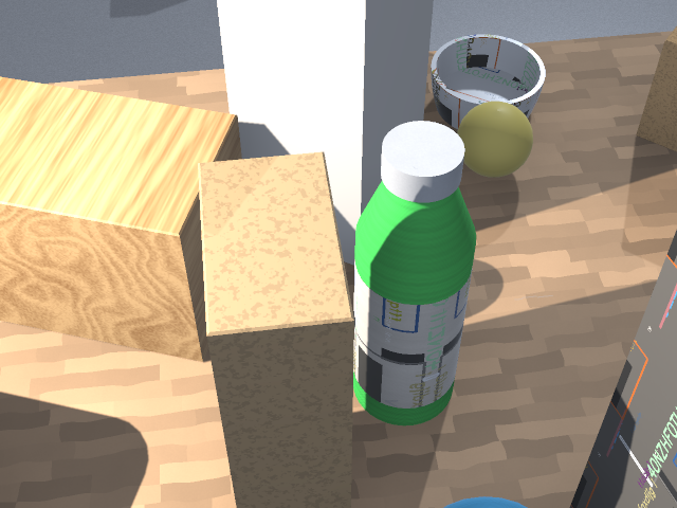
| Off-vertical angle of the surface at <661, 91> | 0° |
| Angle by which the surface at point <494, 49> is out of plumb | 7° |
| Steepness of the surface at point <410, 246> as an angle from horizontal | 70° |
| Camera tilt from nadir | 41° |
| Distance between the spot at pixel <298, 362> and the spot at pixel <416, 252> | 4 inches |
